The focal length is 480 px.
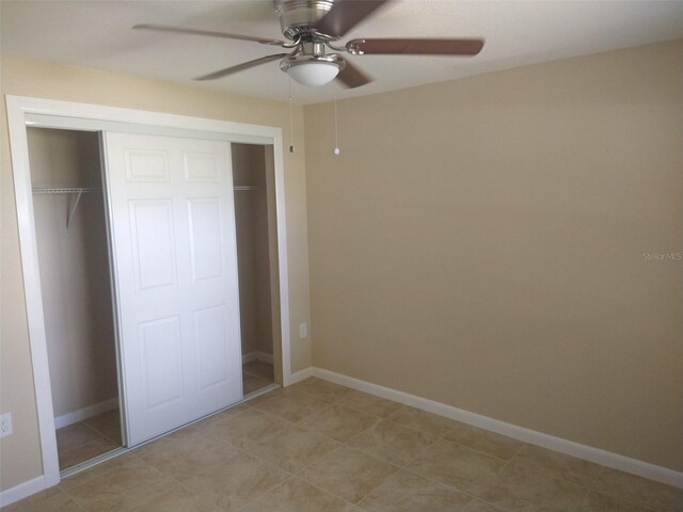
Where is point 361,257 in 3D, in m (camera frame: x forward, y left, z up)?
(3.81, -0.16, -0.01)

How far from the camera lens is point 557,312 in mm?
2877

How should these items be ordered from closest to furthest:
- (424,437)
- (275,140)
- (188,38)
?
(188,38), (424,437), (275,140)

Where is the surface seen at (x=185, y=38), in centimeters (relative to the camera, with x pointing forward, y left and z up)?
(221, 72, 101)

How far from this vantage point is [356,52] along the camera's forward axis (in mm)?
1771

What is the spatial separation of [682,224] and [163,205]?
304 cm

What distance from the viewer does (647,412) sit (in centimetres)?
263

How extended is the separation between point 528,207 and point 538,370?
40.3 inches

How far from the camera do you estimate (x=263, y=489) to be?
2676 millimetres

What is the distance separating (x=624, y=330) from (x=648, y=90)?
50.8 inches

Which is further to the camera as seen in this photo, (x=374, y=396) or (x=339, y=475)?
(x=374, y=396)

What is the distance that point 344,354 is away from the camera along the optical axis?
13.3 ft

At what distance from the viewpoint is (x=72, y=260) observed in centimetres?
343

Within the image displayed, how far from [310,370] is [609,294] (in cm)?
252

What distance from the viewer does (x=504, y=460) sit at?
288 centimetres

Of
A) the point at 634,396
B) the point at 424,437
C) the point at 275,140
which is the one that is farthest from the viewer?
the point at 275,140

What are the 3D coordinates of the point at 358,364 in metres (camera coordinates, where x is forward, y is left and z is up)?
(3.96, -0.14, -0.90)

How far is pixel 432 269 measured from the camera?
340 centimetres

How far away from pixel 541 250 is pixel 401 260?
3.33ft

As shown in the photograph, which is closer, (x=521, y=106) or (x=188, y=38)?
(x=188, y=38)

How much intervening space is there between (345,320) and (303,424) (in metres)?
0.93

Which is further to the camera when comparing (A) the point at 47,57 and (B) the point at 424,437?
(B) the point at 424,437

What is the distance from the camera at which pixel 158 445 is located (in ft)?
10.3
